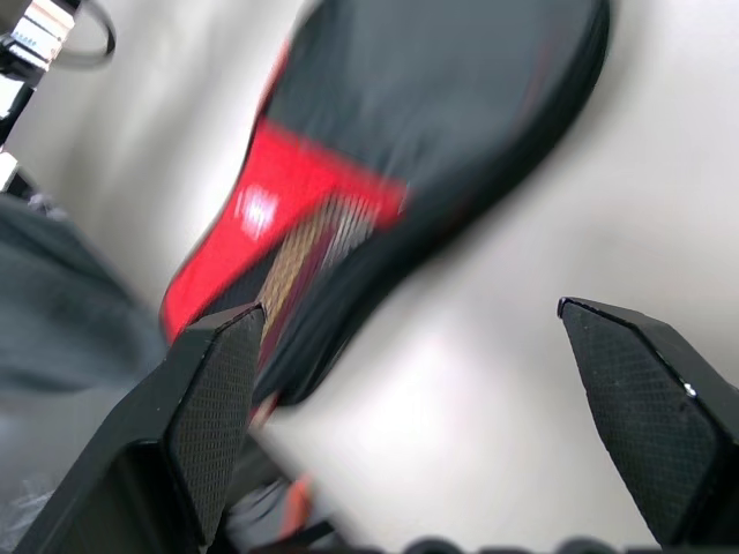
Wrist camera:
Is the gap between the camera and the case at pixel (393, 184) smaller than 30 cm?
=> yes
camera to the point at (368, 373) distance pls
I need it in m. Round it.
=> 0.19 m
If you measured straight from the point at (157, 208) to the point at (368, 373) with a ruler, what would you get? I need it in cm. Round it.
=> 21 cm
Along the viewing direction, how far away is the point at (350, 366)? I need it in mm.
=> 197 mm
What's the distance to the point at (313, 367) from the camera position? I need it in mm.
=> 203 mm
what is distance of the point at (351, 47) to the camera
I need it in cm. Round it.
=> 24 cm
